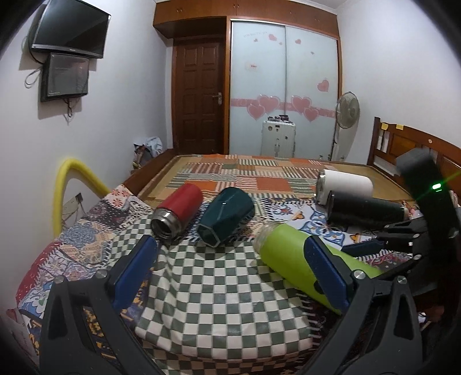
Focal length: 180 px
the dark teal cup longest dimension (centimeters) = 10.1
width (the dark teal cup) (centimeters) = 6.0
camera depth of the dark teal cup (centimeters) = 25.8
